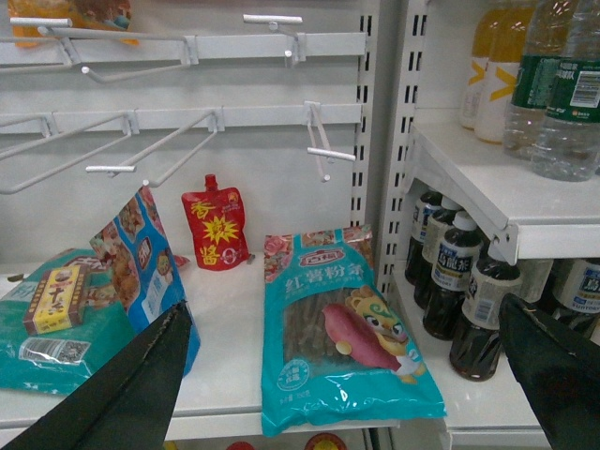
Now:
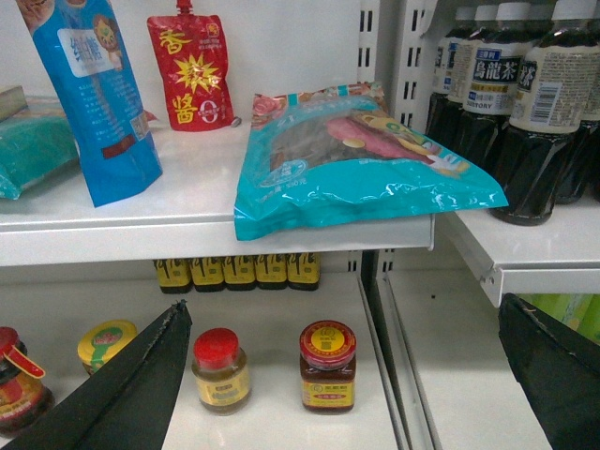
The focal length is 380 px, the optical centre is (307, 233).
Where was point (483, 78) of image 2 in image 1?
[444, 265]
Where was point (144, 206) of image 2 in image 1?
[193, 393]
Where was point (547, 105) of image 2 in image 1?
[485, 312]
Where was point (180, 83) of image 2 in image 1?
[206, 238]
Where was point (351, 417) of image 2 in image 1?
out of view
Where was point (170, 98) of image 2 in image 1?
[197, 247]
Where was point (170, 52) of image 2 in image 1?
[199, 216]
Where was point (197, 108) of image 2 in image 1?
[220, 254]
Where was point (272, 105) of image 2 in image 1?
[280, 243]
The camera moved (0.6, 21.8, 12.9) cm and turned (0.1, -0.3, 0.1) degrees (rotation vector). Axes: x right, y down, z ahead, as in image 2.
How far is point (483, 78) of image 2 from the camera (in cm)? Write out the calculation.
In image 1: (444, 265)
Lens distortion: small
Corrected for the turn = (444, 265) rotated by (-0.1, 0.3, -0.1) degrees = (446, 265)
Shift in y = 265 - 78 = 187 px
Pixels from centre = 265 - 233 = 32 px
Depth = (focal length * move down - pixels from centre * move ahead) / shift = (380 * 21.8 - 32 * 12.9) / 187 = (8284 - 412.8) / 187 = 7871.2 / 187 = 42.1 cm
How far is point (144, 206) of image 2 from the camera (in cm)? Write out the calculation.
In image 1: (193, 393)
Lens distortion: small
Corrected for the turn = (193, 393) rotated by (-0.1, 0.3, -0.1) degrees = (195, 394)
Shift in y = 394 - 206 = 188 px
Pixels from centre = 394 - 233 = 161 px
Depth = (focal length * move down - pixels from centre * move ahead) / shift = (380 * 21.8 - 161 * 12.9) / 188 = (8284 - 2076.9) / 188 = 6207.1 / 188 = 33.0 cm
